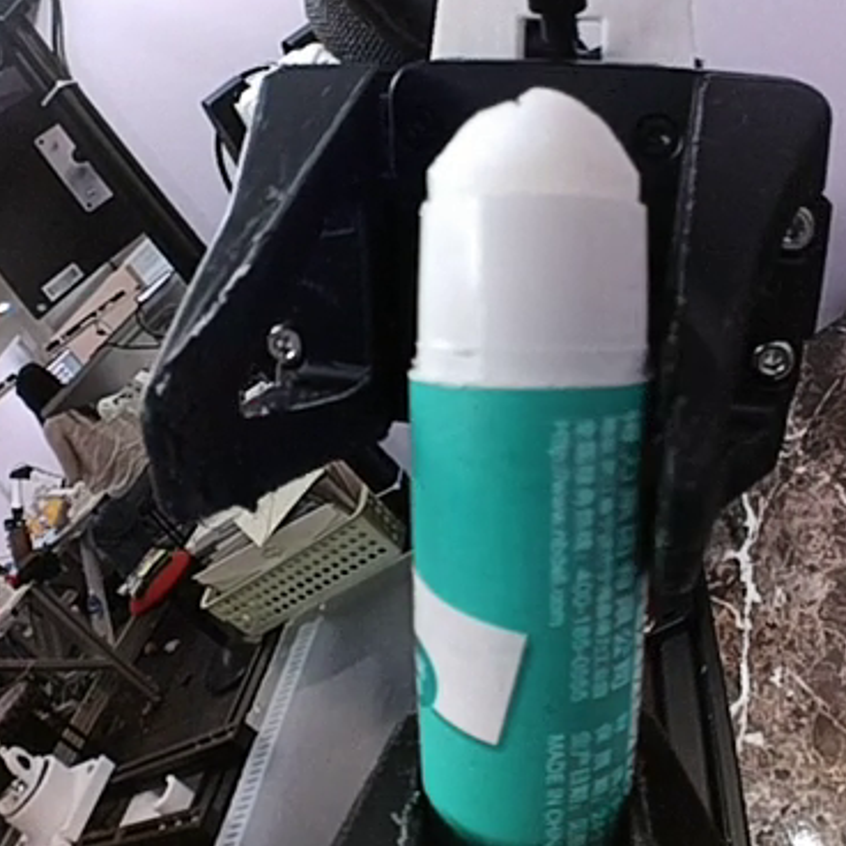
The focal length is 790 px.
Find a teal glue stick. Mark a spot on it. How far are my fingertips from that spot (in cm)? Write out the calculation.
Where the fingertips would meet: at (526, 747), depth ≈ 9.4 cm
Teal glue stick: at (532, 263), depth ≈ 6.5 cm
Ahead = object depth - fingertip depth = 6.5 - 9.4 = -2.9 cm
Right of the fingertips ≈ 0.0 cm
Down from the fingertips ≈ -5.9 cm
Total distance = sqrt(ahead^2 + right^2 + down^2) = sqrt((-2.9)^2 + 0.0^2 + (-5.9)^2) = 6.6 cm
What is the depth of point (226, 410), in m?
0.089
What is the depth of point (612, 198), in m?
0.067
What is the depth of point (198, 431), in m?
0.083
